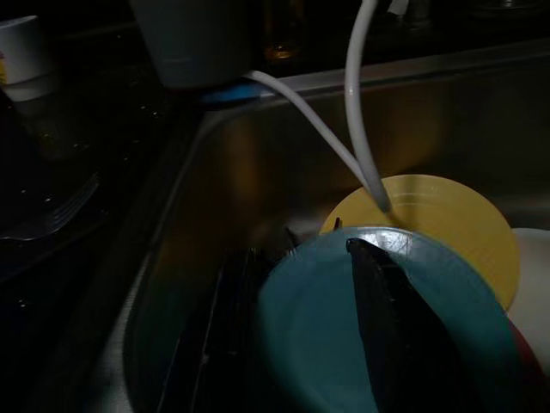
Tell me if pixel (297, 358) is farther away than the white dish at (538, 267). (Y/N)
N
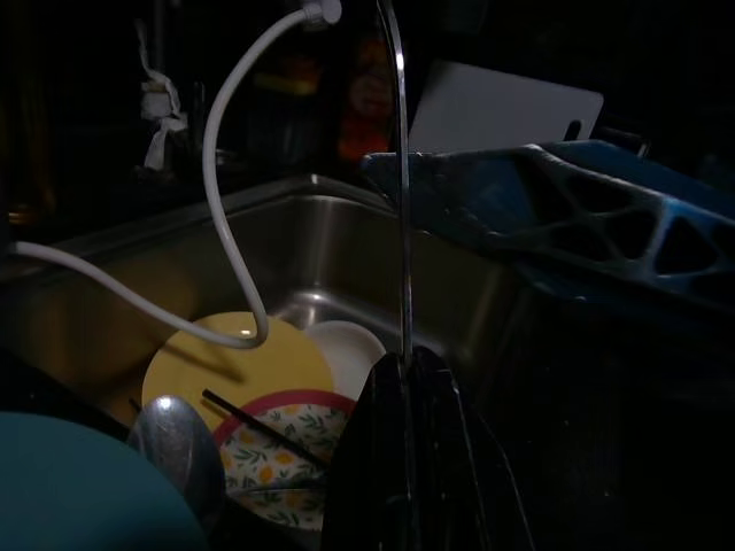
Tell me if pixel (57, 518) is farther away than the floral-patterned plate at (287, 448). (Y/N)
N
